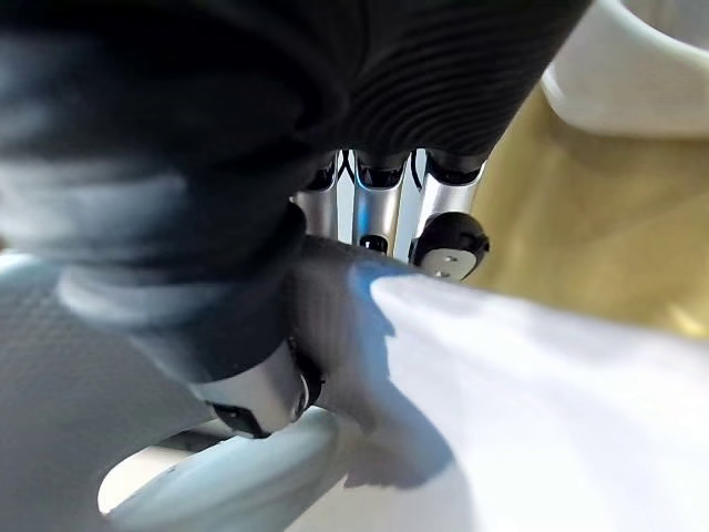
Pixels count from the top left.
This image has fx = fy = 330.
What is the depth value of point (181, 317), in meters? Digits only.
0.052
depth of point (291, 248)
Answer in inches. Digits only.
2.4
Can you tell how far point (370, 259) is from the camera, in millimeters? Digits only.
76
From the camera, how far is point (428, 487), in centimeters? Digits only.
7.9
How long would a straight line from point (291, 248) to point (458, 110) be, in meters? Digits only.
0.044
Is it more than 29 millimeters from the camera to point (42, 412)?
yes
